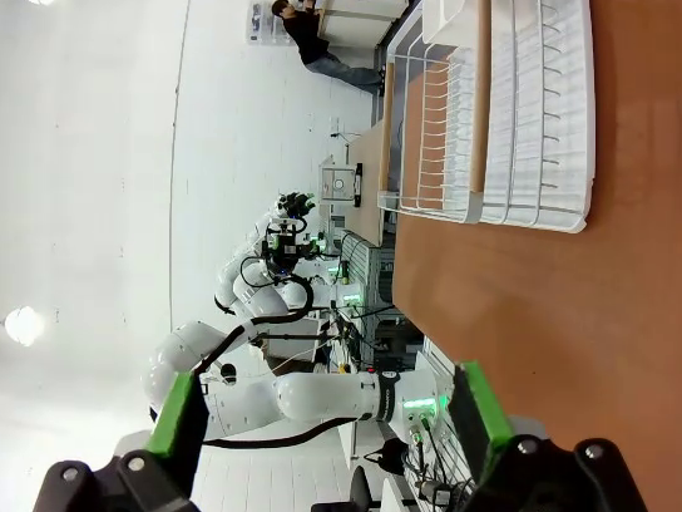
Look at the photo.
the point at [420, 433]-the table at [636, 280] closer to camera: The table at [636, 280].
the point at [379, 142] distance from viewpoint: 2.2 m.
range to the point at [433, 138]: 1.0 m.
sensor-to-point at [77, 90] distance: 4.3 m.
depth reading for the point at [277, 320]: 1.2 m.
